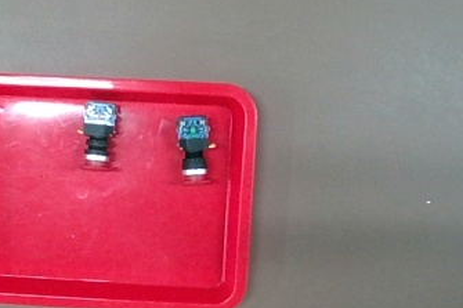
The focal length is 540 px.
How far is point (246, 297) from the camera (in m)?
0.643
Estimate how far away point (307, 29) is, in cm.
61.2
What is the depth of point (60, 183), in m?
0.633
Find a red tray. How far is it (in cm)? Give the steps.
Pixel: (130, 235)
Opposite edges: (100, 307), (110, 79)
Size in the image = √((110 - 100)² + (307 - 79)²) = 228 px
Actual size ≈ 26.0 cm
Depth = focal length × actual size / size in the image = 540 × 26.0 / 228 = 61.6 cm
